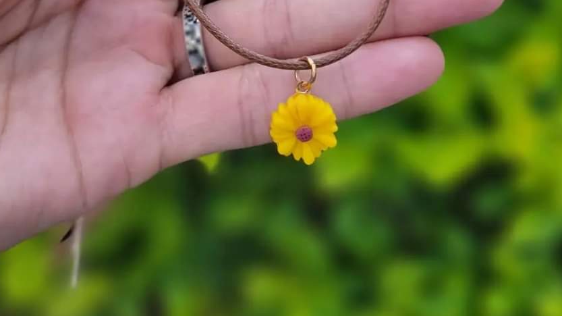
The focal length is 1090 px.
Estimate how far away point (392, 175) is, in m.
0.30
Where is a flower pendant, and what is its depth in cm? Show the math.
Location: (303, 127)
Endpoints: (295, 159), (312, 95)
Apparent size = √((312 - 295)² + (159 - 95)²) = 66 px
Real size ≈ 1.5 cm
Depth = focal length · real size / apparent size = 1090 · 1.5 / 66 = 24.8 cm
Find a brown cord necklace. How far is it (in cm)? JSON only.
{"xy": [302, 109], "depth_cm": 24.1}
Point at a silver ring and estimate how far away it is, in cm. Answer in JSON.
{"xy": [194, 40], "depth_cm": 25.5}
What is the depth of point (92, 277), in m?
0.32
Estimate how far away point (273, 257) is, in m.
0.33
